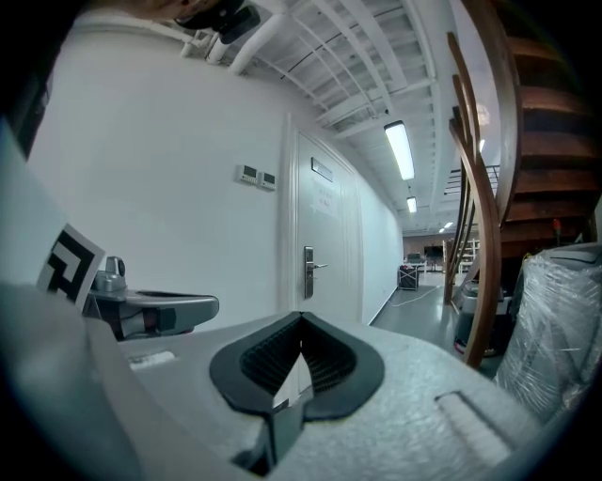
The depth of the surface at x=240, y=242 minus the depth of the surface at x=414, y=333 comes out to -80.5 centimeters.
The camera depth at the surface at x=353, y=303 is 131.1 centimeters.
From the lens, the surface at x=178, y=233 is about 40.9 centimeters away.
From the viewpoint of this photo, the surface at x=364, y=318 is 152.5 centimeters away.
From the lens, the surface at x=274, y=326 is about 8.5 centimeters away.
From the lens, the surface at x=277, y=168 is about 74.2 centimeters away.
